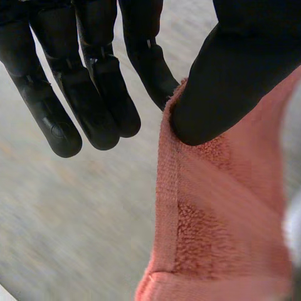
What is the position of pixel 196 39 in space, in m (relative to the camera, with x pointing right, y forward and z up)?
(0.112, 0.620, 0.275)

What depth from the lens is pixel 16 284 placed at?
0.503 m

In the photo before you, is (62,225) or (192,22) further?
(192,22)

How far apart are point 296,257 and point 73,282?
1.412 feet

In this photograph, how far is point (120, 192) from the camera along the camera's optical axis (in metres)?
0.546

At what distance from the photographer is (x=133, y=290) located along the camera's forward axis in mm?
513

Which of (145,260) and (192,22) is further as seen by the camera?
(192,22)

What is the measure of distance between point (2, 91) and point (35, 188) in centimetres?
25.6

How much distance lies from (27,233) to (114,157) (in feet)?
0.841

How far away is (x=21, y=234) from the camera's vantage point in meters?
0.521

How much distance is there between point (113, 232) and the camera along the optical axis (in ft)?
1.742

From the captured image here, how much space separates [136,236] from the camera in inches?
20.96

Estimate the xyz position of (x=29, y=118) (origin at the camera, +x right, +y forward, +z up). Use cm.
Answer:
(-29.0, 56.7, 7.7)

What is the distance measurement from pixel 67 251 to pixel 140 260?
15.9cm

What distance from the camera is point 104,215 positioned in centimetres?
53.7

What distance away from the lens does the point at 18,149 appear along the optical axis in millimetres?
553
